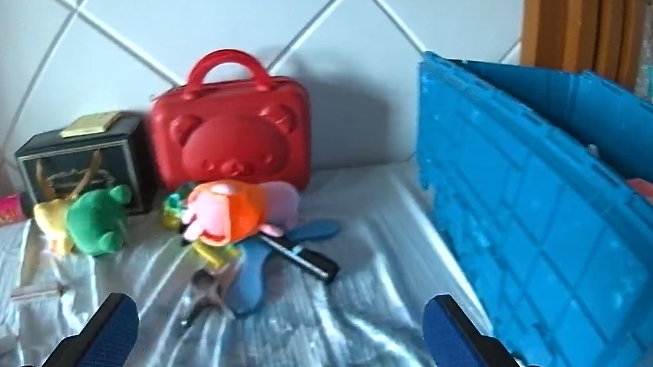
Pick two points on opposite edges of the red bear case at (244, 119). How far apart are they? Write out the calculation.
Physical size ≈ 28.2 cm
Edges: (150, 119), (309, 119)
Size in pixels = 309 - 150 = 159 px
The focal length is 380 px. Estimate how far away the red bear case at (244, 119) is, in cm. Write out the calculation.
Distance = focal length × physical size / size in pixels = 380 × 28.2 / 159 = 67.4 cm
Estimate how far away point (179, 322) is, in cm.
47.9
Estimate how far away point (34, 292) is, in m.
0.506
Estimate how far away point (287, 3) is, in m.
0.684
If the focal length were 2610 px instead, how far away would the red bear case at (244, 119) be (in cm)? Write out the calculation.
Distance = focal length × physical size / size in pixels = 2610 × 28.2 / 159 = 462.9 cm
